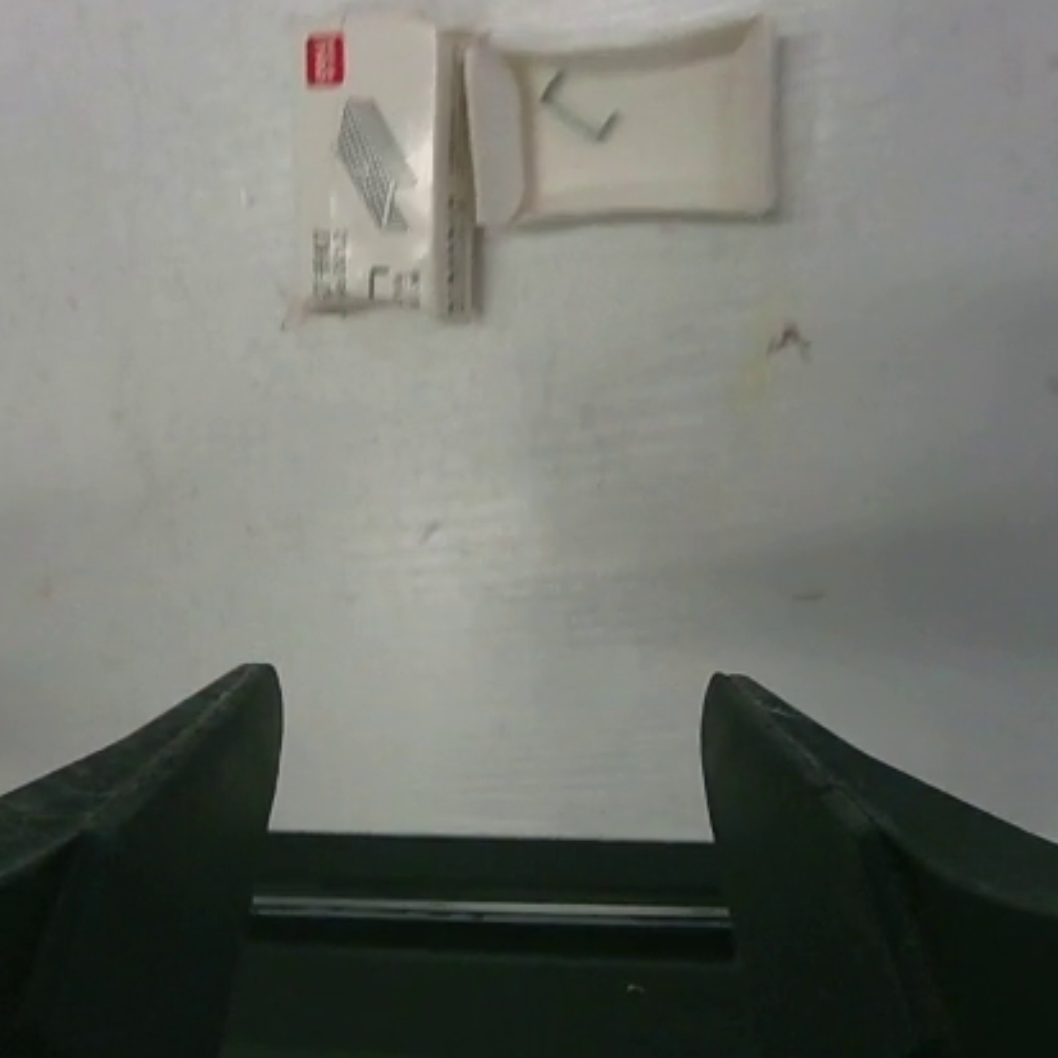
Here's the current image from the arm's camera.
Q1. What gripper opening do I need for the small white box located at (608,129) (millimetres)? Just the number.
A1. 29

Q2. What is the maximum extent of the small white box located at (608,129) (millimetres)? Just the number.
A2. 52

